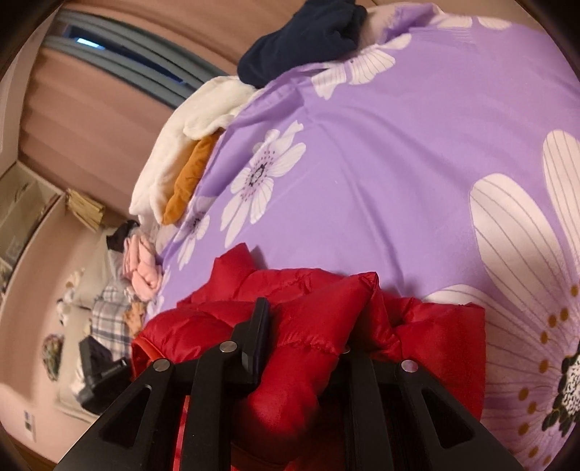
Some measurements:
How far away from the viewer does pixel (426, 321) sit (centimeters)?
roughly 8.4 cm

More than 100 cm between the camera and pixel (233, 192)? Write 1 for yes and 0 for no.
0

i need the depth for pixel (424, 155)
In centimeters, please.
roughly 12.9 cm

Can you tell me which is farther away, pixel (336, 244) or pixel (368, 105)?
pixel (368, 105)

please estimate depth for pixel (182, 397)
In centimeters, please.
roughly 6.2 cm

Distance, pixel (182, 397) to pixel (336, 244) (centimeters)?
roughly 13.9 cm

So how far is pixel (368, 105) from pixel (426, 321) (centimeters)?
roughly 23.1 cm

